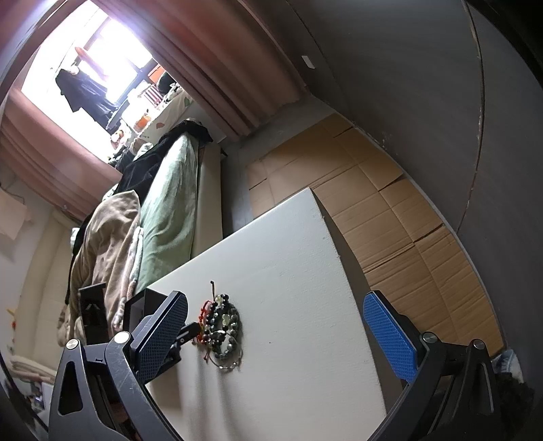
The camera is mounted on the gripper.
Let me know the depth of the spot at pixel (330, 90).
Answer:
35.1 in
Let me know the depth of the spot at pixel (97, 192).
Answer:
58.1 in
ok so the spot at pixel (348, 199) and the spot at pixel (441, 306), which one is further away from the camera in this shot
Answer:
the spot at pixel (348, 199)
